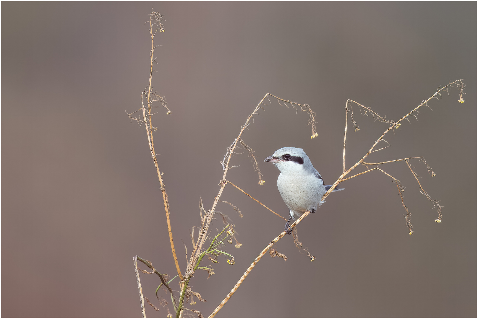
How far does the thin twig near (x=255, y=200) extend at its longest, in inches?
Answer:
I make the thin twig near (x=255, y=200) about 3.4 inches.
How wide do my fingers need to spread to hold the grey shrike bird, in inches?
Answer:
Close to 2.6 inches.
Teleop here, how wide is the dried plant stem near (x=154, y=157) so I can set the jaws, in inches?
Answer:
Looks like 0.2 inches.
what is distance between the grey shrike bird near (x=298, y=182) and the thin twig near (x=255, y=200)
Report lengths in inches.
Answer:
The distance is about 6.1 inches.
